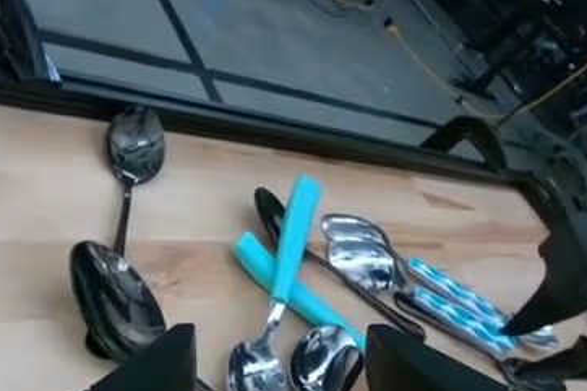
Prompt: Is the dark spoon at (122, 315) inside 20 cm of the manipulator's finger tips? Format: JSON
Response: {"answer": true}

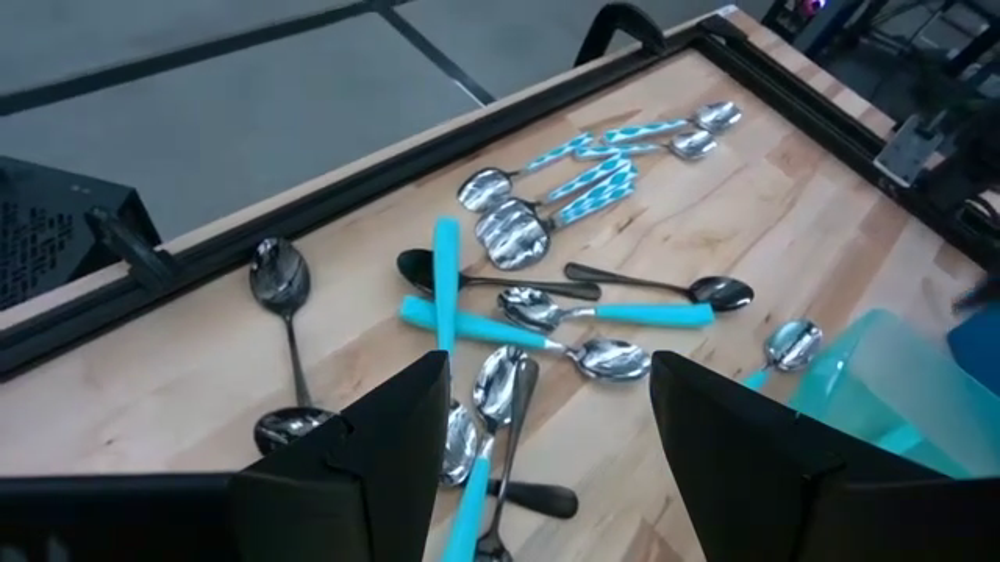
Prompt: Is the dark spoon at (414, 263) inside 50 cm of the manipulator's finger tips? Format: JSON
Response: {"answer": true}

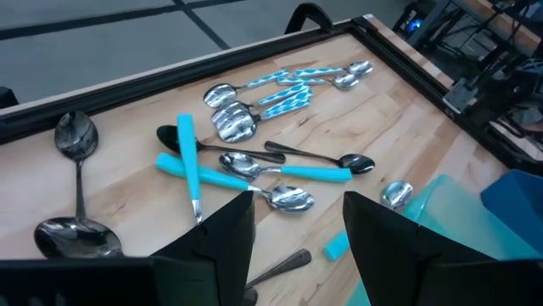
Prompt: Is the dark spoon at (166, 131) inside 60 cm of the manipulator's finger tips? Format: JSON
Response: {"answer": true}

